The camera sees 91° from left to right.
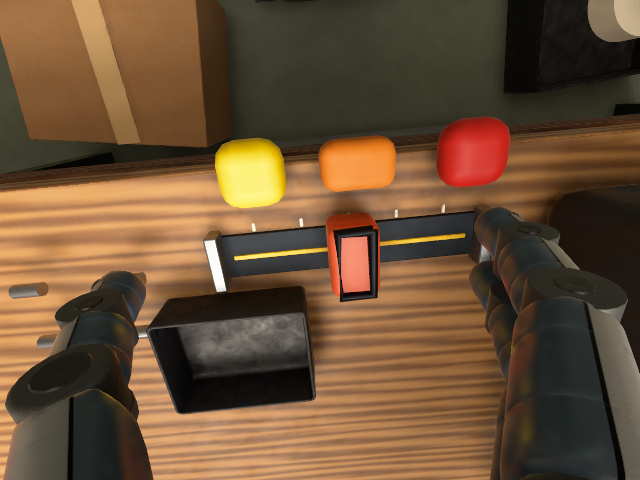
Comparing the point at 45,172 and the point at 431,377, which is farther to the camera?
the point at 45,172

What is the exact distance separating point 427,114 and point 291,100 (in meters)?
0.489

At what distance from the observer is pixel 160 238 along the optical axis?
1.227 feet

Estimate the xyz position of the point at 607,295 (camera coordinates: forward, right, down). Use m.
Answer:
(0.065, 0.059, 0.011)

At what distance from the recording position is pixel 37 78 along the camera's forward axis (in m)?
0.760

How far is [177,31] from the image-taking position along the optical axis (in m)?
0.738

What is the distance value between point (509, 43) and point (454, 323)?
3.486 feet

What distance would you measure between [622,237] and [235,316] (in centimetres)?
38.2

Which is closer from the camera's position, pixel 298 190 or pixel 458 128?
pixel 458 128

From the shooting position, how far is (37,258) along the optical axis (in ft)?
1.234

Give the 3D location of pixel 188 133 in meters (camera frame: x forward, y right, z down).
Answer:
(0.825, -0.343, -0.278)

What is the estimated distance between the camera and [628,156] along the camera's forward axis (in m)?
0.364

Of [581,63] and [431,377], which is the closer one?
[431,377]

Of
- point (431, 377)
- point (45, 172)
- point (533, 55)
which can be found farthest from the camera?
point (533, 55)

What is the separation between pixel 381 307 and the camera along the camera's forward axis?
0.428 metres

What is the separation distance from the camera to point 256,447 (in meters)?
0.524

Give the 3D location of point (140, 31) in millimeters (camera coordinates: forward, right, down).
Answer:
(734, -417, -485)

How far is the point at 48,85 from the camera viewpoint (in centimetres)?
76.7

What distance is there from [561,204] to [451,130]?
15.9 cm

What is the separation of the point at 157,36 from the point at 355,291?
0.783m

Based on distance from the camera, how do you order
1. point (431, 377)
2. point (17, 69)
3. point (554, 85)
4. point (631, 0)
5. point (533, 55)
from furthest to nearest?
point (554, 85) > point (533, 55) > point (17, 69) > point (431, 377) > point (631, 0)

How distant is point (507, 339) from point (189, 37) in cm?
90.0

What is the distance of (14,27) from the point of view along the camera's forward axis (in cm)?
71.9
